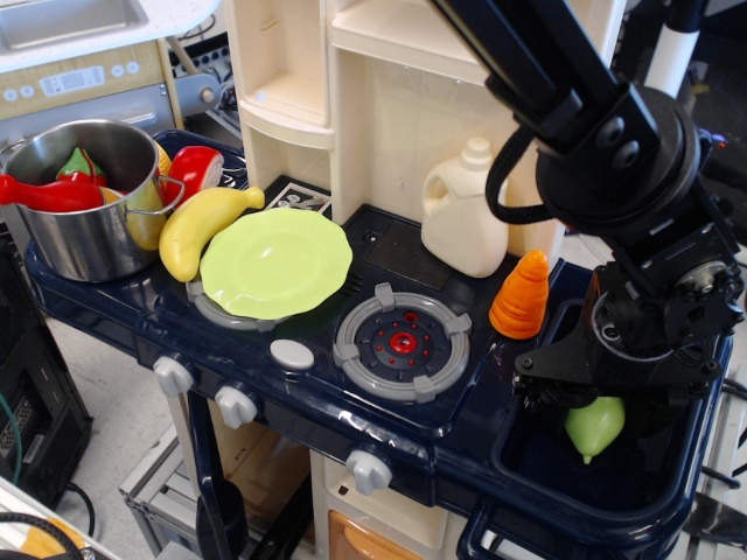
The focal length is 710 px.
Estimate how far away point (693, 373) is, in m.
0.357
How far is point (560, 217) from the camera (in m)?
0.223
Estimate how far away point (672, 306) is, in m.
0.267
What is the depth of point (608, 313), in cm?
32.5
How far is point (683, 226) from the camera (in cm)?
24.4
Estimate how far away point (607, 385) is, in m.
0.356
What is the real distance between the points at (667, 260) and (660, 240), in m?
0.007
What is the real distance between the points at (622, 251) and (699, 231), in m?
0.025
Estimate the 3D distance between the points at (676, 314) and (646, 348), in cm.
4.5
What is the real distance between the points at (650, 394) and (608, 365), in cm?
5.6
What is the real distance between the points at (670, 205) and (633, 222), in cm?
1.1
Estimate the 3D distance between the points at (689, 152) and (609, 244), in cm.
4.5
